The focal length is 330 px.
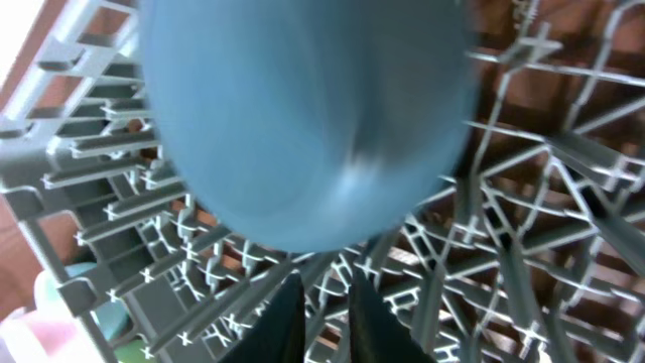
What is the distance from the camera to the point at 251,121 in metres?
0.14

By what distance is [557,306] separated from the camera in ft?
0.69

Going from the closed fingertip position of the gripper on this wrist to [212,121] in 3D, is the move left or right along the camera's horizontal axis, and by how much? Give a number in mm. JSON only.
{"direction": "left", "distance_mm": 51}

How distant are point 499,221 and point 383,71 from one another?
0.14 m

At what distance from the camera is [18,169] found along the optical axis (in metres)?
0.29

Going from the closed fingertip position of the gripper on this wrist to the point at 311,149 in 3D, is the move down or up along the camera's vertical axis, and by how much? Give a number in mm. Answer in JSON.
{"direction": "up", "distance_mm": 46}

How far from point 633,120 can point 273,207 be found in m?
0.19

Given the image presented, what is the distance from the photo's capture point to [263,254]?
286 mm

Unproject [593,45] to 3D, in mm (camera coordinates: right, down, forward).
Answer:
(144, -71, 171)

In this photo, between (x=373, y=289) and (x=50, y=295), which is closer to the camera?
(x=373, y=289)

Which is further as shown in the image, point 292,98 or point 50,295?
point 50,295

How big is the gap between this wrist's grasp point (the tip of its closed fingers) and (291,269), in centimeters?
18.7

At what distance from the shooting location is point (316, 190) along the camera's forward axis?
132 millimetres

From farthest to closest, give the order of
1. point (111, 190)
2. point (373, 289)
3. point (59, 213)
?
point (111, 190), point (59, 213), point (373, 289)

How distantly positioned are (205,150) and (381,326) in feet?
0.42

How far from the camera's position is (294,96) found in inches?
4.89

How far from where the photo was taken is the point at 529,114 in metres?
0.19

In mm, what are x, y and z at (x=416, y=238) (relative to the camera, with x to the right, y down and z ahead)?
(68, 41, 230)

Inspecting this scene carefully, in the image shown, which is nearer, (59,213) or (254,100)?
(254,100)

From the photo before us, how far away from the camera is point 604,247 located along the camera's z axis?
0.20 metres

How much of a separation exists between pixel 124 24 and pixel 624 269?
36.1 centimetres

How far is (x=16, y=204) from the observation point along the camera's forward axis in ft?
0.93

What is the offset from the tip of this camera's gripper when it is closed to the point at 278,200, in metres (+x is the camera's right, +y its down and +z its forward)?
(-0.018, -0.026, 0.049)

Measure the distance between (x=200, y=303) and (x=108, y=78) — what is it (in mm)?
220

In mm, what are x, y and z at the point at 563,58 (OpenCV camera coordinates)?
(134, -66, 178)

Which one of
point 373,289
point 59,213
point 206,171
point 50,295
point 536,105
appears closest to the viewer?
point 373,289

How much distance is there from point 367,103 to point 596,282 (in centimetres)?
19.9
